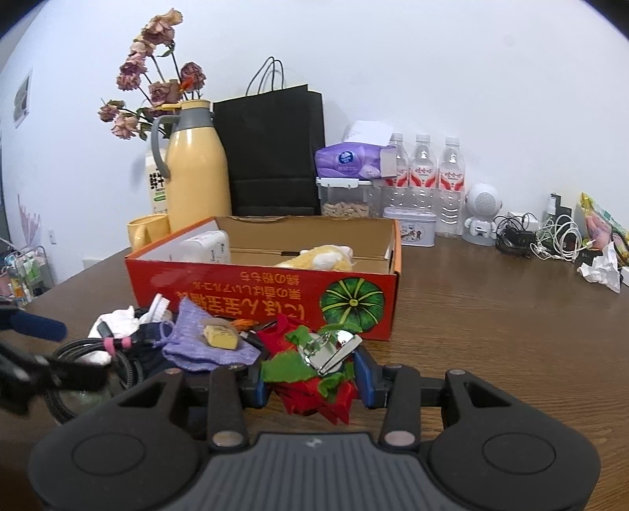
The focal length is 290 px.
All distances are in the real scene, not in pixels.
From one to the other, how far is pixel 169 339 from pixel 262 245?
335 millimetres

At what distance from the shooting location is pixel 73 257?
1160 mm

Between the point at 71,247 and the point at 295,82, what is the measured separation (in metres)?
1.38

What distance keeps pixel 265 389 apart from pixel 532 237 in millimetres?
661

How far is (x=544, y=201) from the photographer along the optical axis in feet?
1.75

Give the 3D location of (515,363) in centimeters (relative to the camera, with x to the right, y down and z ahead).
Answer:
(19.2, 7.6, 22.6)

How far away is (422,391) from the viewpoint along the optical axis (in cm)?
8.9

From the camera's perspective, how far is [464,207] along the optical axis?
584 mm

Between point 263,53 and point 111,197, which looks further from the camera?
point 111,197

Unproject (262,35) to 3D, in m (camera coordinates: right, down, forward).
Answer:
(-0.140, -0.649, 0.548)

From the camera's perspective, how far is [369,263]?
462 mm

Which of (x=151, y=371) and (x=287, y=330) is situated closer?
(x=287, y=330)

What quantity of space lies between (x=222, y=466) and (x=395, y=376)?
0.07 m

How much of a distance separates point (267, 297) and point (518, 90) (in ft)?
2.33

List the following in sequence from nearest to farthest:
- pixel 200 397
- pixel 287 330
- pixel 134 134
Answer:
pixel 200 397 < pixel 287 330 < pixel 134 134

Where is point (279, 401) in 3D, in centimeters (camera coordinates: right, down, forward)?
(-2.8, 9.0, 21.0)

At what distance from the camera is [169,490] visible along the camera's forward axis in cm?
3.7

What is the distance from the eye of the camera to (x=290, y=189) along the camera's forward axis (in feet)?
1.97

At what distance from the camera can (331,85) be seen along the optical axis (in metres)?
0.58

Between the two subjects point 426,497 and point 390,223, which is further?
point 390,223

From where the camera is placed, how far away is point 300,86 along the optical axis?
493 millimetres

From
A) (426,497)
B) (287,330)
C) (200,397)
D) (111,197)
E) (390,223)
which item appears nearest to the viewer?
(426,497)

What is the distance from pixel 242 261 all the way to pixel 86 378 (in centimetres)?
38.0
